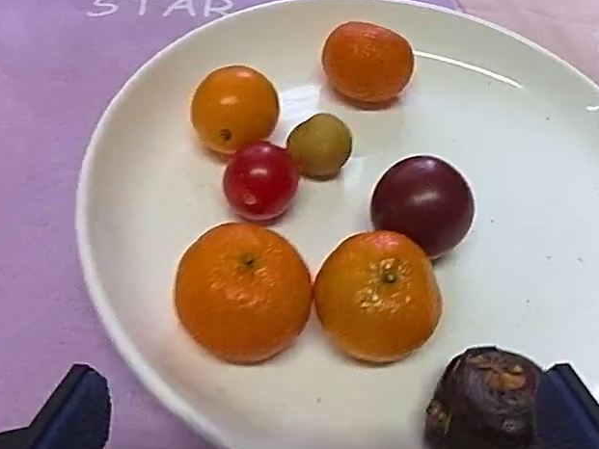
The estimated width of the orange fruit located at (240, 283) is 4.4 centimeters.
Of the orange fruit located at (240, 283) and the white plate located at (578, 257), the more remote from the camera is the white plate.
